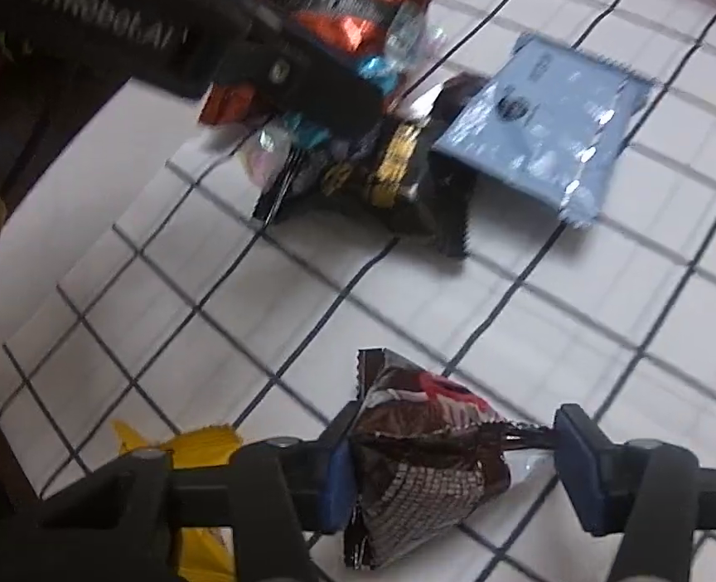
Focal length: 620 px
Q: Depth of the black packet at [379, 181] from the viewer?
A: 20.6 centimeters.
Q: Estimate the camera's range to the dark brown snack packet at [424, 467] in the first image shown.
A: 13.1 centimeters.
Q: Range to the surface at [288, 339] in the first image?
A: 21.7 centimeters.
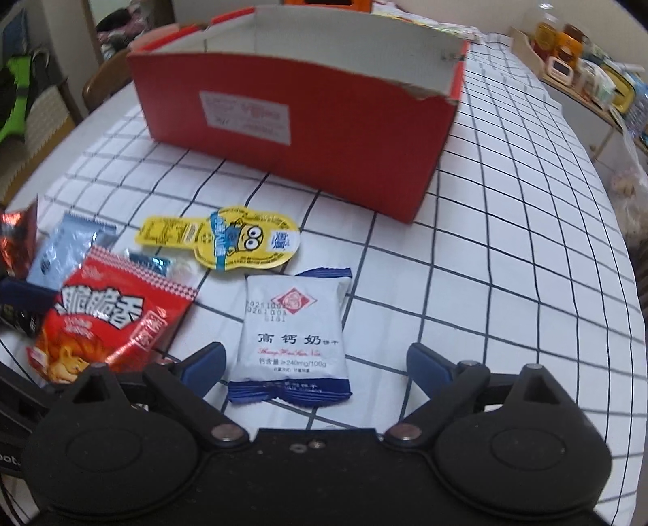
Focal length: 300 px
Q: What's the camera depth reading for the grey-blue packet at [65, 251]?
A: 17.0 centimeters.
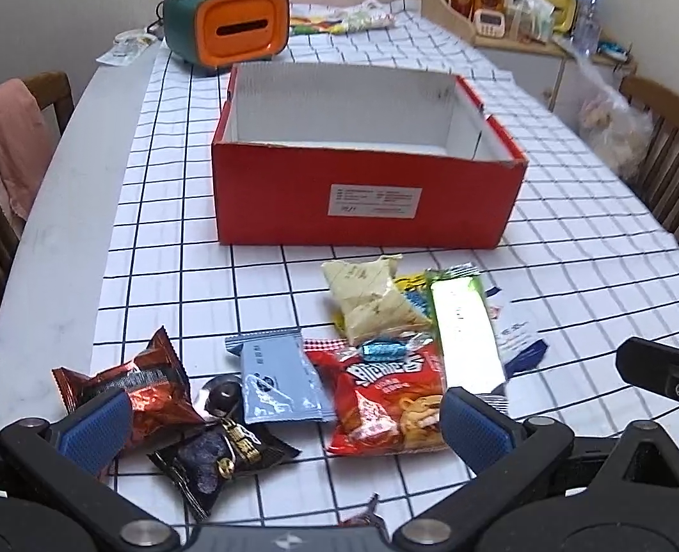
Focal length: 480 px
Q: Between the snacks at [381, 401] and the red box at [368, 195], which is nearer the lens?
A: The snacks.
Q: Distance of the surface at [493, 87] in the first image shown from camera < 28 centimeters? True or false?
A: True.
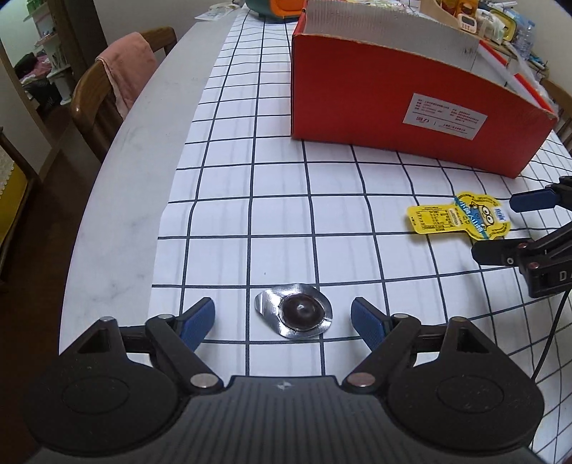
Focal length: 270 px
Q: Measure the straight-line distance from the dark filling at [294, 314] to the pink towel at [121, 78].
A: 63.9 centimeters.
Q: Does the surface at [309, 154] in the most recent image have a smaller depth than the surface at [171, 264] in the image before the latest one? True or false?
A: True.
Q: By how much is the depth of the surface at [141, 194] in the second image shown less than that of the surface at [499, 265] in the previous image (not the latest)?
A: 23.2 centimeters.
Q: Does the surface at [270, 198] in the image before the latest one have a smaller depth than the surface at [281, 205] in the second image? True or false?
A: False.
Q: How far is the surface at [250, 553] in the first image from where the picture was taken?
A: 6.7 centimeters.
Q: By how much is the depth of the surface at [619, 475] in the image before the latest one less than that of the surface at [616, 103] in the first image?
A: 13.7 centimeters.
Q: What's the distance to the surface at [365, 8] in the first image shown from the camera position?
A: 22.5 centimeters.
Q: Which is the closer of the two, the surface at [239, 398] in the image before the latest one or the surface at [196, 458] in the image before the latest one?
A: The surface at [196, 458] in the image before the latest one.
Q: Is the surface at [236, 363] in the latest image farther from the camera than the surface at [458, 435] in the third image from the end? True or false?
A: True.
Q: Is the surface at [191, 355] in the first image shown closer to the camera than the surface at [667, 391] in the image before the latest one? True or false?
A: False.
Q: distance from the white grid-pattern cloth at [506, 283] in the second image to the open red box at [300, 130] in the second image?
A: 18.4 centimeters.
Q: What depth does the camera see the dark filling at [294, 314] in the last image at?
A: 15.9 centimeters.
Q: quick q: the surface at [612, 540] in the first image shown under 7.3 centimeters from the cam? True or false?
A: False.
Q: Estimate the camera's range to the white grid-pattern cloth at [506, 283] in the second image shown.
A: 19.3 centimeters.
